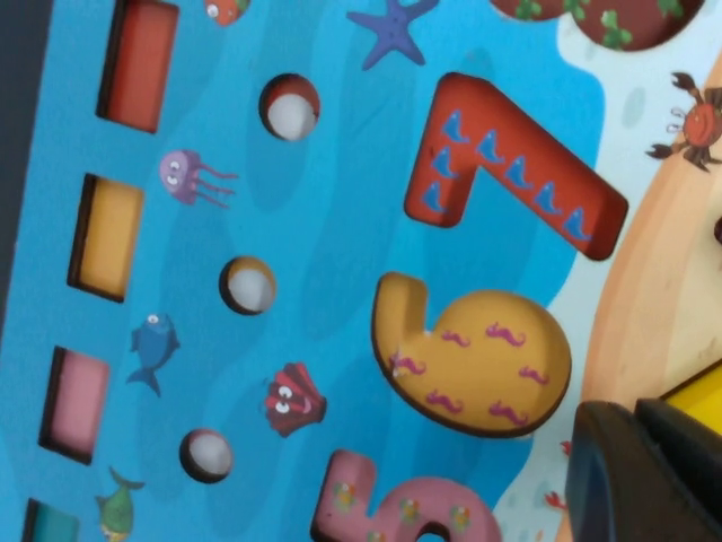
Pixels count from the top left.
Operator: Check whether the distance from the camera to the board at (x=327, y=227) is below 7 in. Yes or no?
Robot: Yes
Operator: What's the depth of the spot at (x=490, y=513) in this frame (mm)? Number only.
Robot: 132
